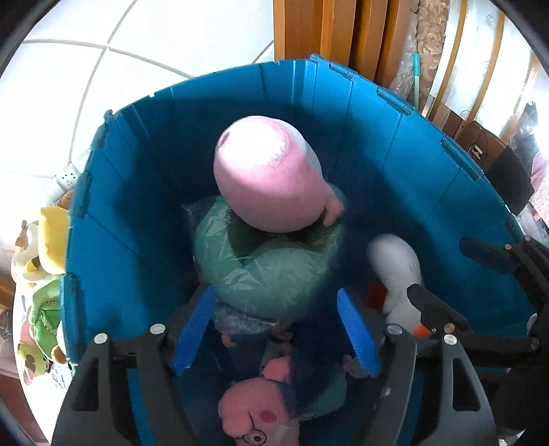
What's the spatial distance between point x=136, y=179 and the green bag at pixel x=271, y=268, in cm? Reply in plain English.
Roughly 23.8 centimetres.
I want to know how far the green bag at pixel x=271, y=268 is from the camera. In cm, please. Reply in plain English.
Around 22.5 centimetres.
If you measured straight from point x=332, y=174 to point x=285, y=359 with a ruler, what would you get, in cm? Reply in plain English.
Somewhere around 34.3 centimetres.
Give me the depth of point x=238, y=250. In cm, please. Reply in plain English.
Somewhere near 26.0 centimetres.
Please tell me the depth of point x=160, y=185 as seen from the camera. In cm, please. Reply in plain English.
The depth is 35.4 centimetres.
